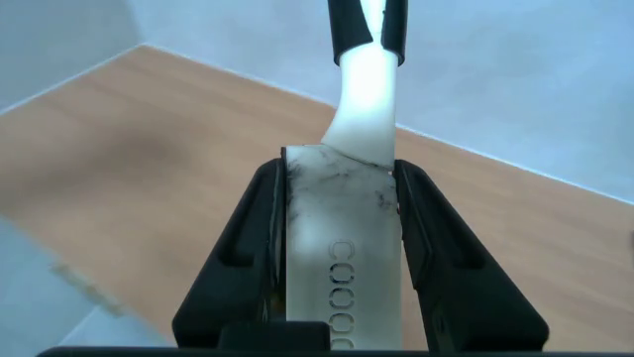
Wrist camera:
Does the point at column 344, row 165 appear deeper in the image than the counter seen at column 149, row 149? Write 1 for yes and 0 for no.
0
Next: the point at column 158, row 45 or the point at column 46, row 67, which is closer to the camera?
The point at column 46, row 67.
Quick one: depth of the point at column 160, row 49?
40.7 inches.
